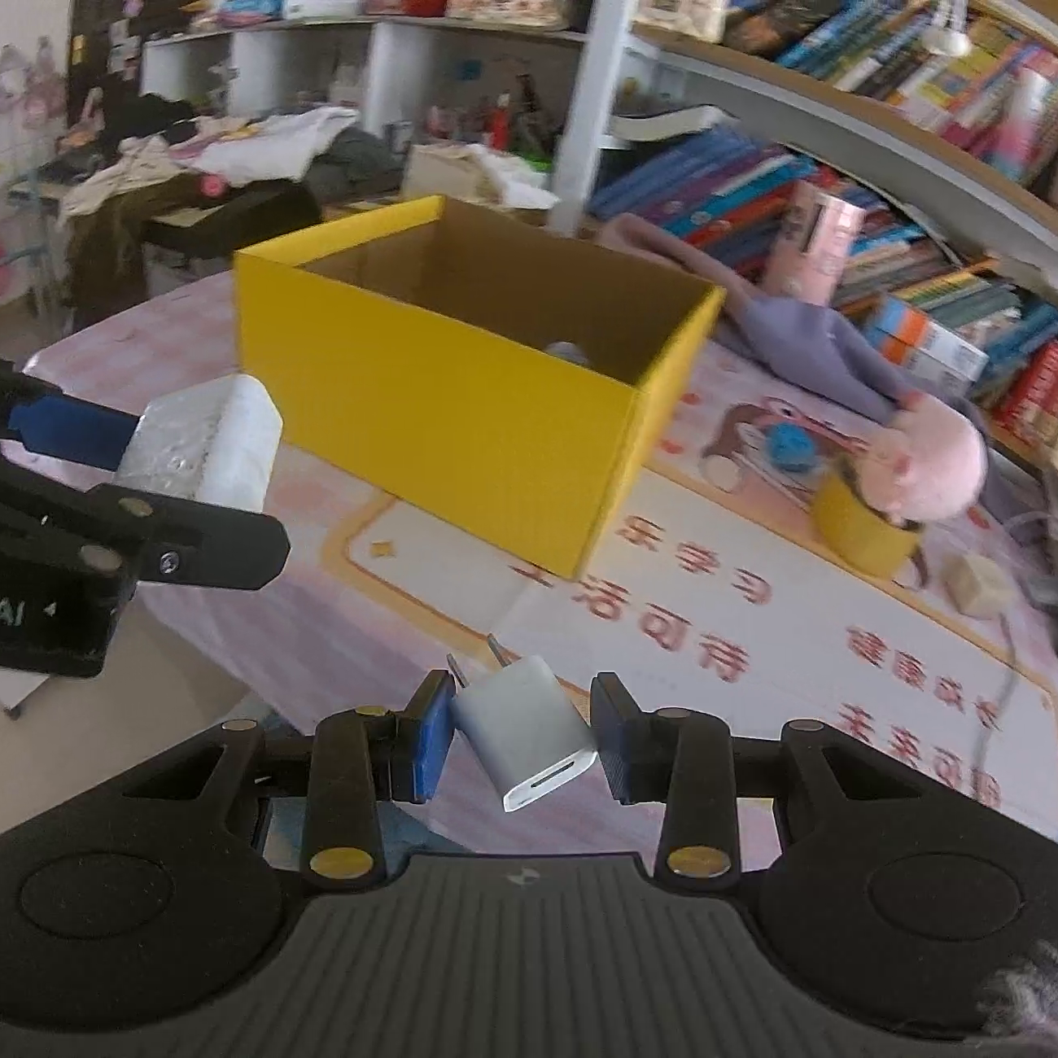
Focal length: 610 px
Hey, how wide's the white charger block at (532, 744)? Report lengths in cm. Approximately 2.3 cm
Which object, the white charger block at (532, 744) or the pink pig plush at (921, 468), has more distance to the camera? The pink pig plush
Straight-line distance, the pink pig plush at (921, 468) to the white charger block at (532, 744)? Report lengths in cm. Approximately 33.3 cm
